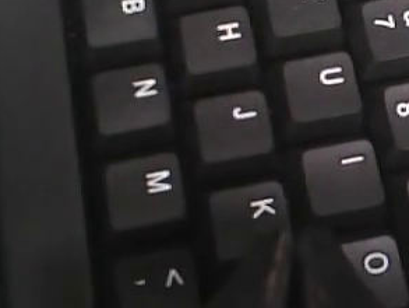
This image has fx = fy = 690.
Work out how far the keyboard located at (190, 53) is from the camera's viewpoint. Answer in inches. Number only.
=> 5.6
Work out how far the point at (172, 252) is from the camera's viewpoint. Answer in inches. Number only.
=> 5.2
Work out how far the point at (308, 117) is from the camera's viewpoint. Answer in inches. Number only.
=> 5.3
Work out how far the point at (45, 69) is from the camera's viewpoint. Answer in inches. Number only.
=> 5.7
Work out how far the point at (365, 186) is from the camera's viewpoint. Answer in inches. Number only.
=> 5.2
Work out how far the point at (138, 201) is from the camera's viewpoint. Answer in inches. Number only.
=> 5.3
